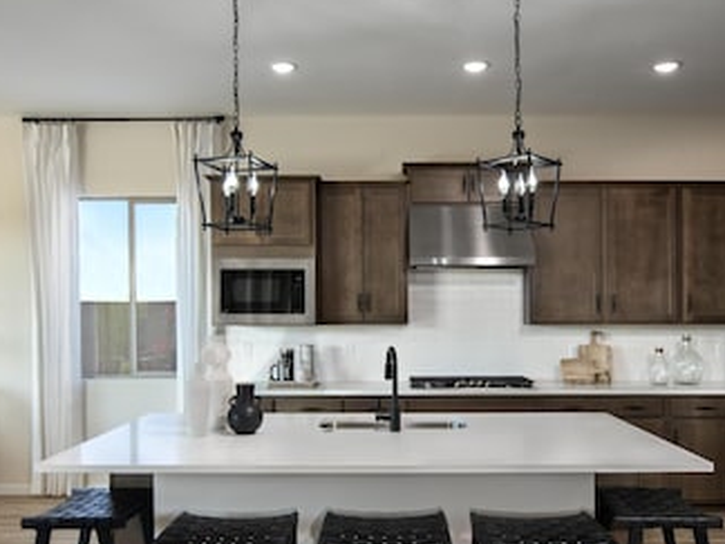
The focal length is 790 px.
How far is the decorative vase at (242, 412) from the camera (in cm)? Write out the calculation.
Edge pixels: (244, 382), (244, 435)
Actual span: about 21.0 cm
Span in the image = 435 - 382 = 53 px
Depth = focal length * actual span / span in the image = 790 * 21.0 / 53 = 313.0 cm
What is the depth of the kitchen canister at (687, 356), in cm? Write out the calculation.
Edge pixels: (687, 333), (687, 385)
Actual span: about 38.1 cm
Span in the image = 385 - 333 = 52 px
Depth = focal length * actual span / span in the image = 790 * 38.1 / 52 = 578.8 cm
